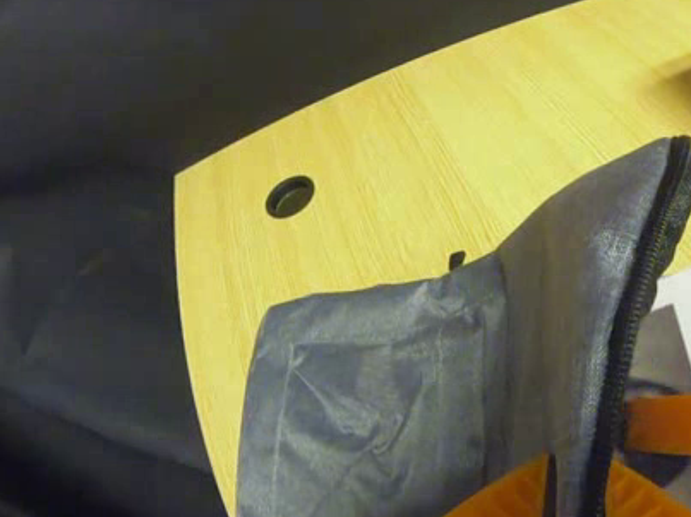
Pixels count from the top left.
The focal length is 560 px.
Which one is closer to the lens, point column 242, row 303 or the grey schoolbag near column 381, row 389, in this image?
the grey schoolbag near column 381, row 389
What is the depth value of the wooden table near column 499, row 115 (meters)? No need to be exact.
roughly 0.52 meters
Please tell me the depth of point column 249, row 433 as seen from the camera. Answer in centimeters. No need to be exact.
roughly 38 centimeters
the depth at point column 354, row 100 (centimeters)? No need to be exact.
roughly 61 centimeters
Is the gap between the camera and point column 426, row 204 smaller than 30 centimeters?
no
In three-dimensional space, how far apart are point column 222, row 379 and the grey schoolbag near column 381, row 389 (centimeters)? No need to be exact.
roughly 16 centimeters
